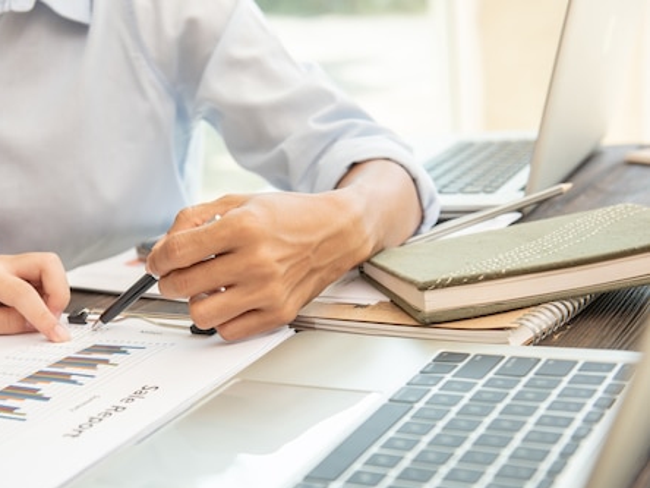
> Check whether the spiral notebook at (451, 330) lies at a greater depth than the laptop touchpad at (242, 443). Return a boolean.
true
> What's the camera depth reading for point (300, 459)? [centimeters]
69.8 centimetres
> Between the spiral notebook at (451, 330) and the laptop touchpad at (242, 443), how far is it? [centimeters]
16.9 centimetres
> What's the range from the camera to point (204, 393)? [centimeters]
79.4 centimetres
